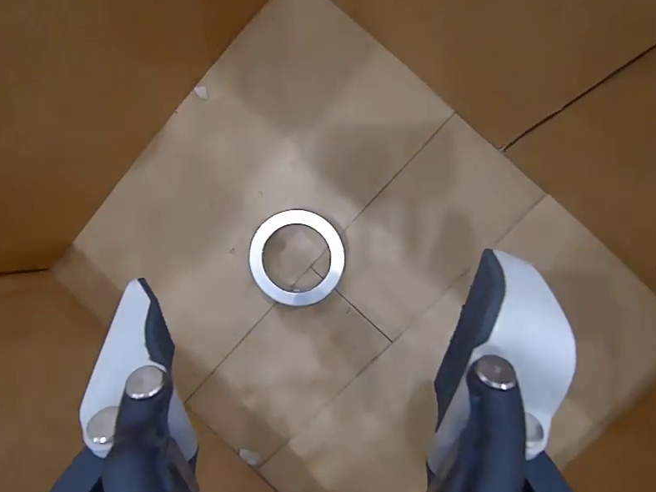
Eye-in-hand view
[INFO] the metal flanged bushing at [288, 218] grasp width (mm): 50
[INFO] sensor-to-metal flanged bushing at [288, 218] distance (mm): 214
